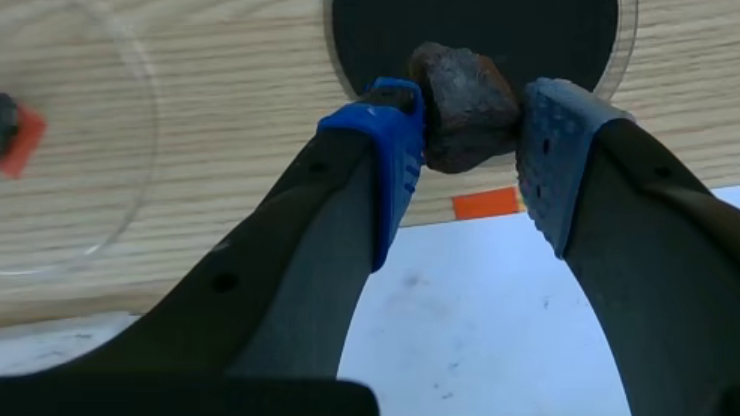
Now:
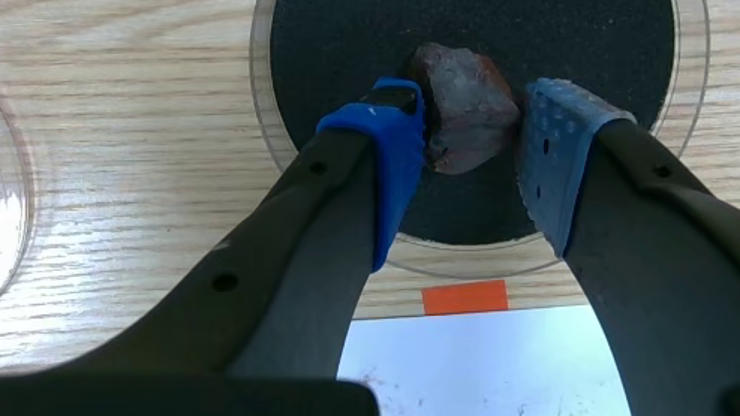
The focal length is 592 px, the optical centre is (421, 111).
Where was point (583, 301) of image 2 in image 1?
hidden
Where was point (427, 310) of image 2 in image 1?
[457, 215]
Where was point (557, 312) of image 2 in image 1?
hidden
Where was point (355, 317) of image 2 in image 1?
[401, 223]
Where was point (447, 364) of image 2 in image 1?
[475, 261]
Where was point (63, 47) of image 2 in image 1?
[188, 24]
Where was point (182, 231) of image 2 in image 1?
[269, 158]
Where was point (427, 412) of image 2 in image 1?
[462, 306]
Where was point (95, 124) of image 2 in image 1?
[208, 79]
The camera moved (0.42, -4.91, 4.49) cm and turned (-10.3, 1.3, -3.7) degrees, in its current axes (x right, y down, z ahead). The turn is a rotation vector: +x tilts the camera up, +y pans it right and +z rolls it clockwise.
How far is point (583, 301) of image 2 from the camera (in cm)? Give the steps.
In image 1: hidden, so can't triangulate
Depth ≈ 14.3 cm
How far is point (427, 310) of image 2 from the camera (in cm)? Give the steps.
In image 1: (457, 215)
Lens distortion: small
Corrected for the turn = (457, 215) rotated by (10.3, -1.3, 3.7) degrees = (440, 109)
Shift in y = 109 − 310 = -201 px
Pixels from centre = 109 − 111 = -2 px
Depth = (focal length × move down − pixels from centre × move ahead) / shift = (592 × (-4.91) − (-2) × 4.49) / (-201) = (-2906.72 − (-8.98)) / (-201) = -2897.74 / (-201) = 14.4 cm
